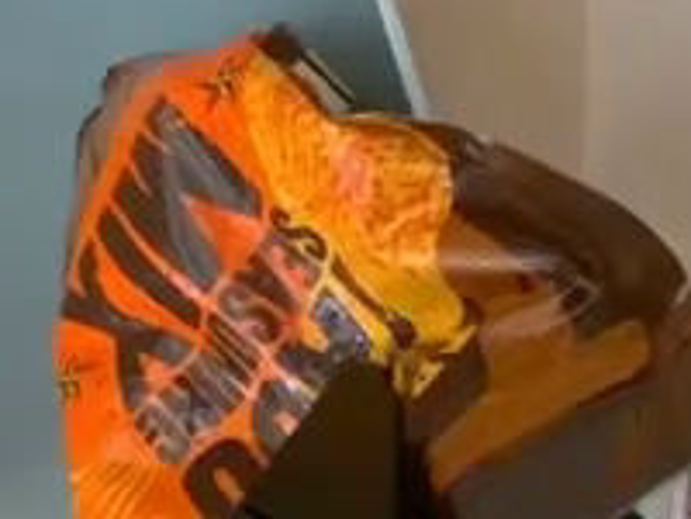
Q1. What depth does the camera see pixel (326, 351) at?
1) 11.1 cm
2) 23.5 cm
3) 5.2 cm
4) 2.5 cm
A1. 1

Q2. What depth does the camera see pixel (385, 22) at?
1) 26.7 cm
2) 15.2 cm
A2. 2

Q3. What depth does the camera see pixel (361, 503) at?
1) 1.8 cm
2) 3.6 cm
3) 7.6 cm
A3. 3

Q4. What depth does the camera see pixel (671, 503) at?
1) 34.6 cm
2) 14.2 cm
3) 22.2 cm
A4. 2

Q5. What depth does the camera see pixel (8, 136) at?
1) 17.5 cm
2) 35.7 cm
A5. 1

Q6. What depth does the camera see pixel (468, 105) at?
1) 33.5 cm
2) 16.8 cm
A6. 2

